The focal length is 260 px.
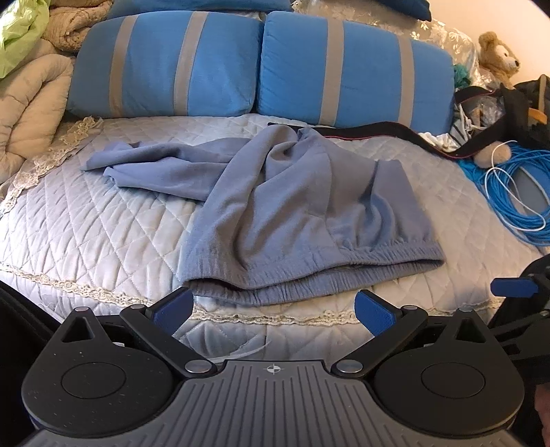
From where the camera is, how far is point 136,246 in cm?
27.1

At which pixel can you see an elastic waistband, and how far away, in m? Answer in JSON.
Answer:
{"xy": [275, 271], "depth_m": 0.226}

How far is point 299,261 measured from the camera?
0.236m

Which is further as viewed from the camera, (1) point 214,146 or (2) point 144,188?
(1) point 214,146

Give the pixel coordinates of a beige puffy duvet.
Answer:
[31, 113]

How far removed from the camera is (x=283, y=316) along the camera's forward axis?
23.4cm

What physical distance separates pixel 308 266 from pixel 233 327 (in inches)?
3.50

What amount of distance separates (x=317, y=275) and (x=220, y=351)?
116 mm

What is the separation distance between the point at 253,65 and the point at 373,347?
0.714 m

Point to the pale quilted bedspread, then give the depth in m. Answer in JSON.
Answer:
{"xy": [86, 234], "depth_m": 0.276}

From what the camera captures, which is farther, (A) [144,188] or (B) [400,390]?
(A) [144,188]

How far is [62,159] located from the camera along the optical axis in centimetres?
43.5

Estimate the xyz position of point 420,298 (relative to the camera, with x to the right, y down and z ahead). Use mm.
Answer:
(167, 75, 252)

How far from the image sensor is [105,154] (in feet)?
1.153

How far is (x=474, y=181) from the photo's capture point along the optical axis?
0.509 meters

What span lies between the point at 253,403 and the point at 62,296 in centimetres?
31.4

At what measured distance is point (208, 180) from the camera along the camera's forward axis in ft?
1.095

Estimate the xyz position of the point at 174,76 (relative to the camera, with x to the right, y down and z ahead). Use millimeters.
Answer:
(-268, -418, 562)

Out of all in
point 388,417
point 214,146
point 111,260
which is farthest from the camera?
point 214,146

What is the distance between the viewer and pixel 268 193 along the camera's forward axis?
28.9 cm
